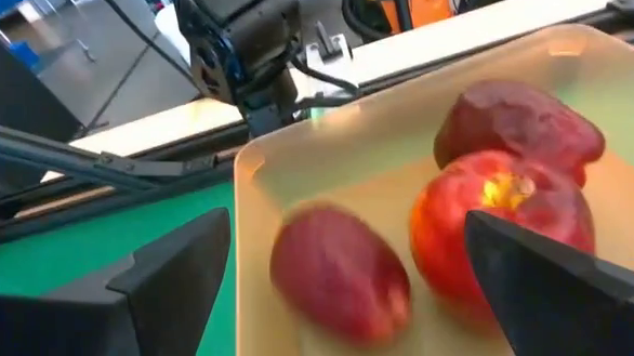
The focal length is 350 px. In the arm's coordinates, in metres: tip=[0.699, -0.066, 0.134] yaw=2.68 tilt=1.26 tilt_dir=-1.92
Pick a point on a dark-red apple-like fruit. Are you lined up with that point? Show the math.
Dark-red apple-like fruit: at (340, 278)
Where the gripper would land if it went straight down: (390, 309)
Error right in the image ≈ -0.019 m
Error up in the image ≈ 0.013 m
Image right, in the arm's axes = (cos(yaw), sin(yaw)) = (cos(2.68), sin(2.68)) = (-0.895, 0.445)
Image up, in the arm's axes = (-sin(yaw), cos(yaw)) = (-0.445, -0.895)
Move = error right * image right + error up * image up = -0.019 * (-0.895, 0.445) + 0.013 * (-0.445, -0.895) = (0.011, -0.020) m
New position = tip + move = (0.699, -0.066) + (0.011, -0.020) = (0.710, -0.086) m
Distance to move = sqrt(0.011^2 + (-0.020)^2) = 0.023 m
Lined up (within 0.02 m)? 0.023 >= 0.02, so no
